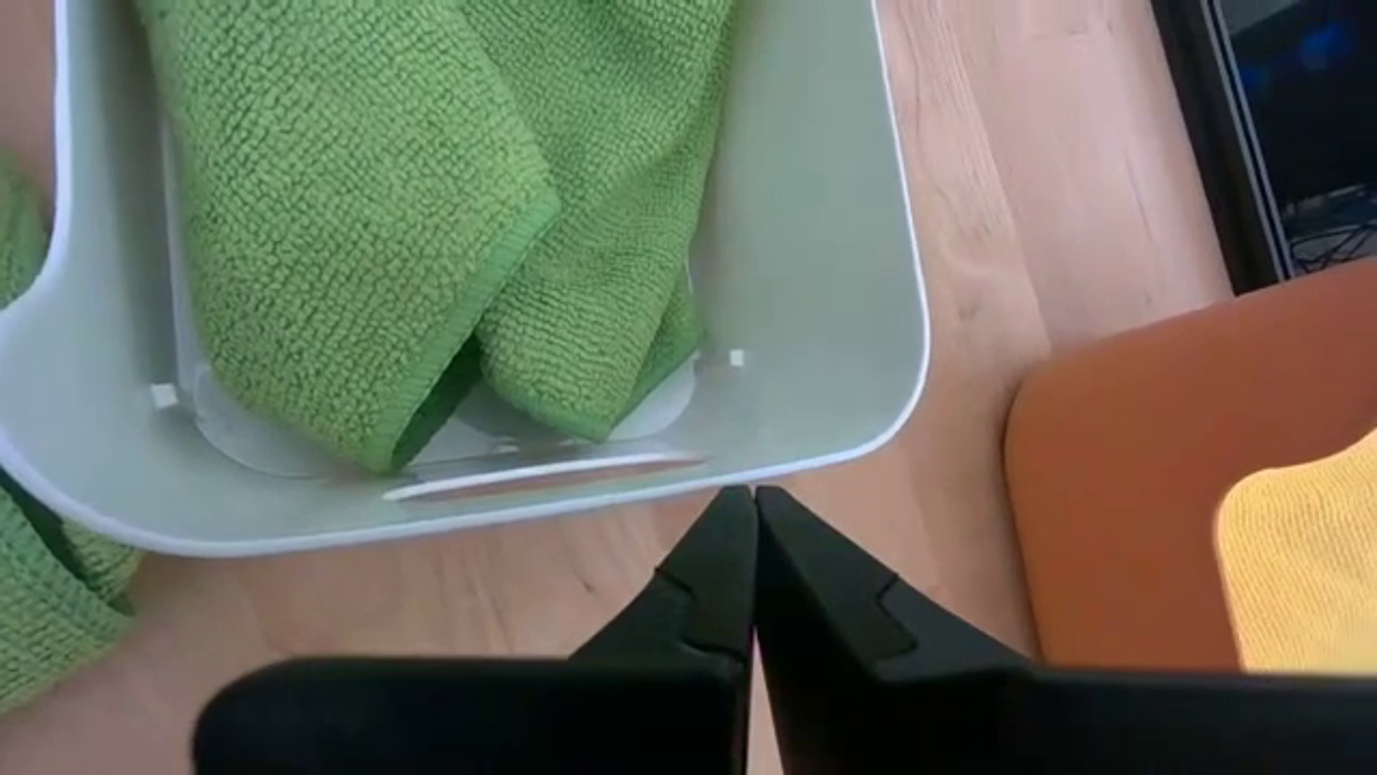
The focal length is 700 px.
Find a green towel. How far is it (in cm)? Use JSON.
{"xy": [65, 569], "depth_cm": 11.7}
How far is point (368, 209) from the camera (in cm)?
11.8
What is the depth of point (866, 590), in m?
0.071
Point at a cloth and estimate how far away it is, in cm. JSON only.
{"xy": [446, 149], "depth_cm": 12.3}
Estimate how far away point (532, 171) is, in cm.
12.9
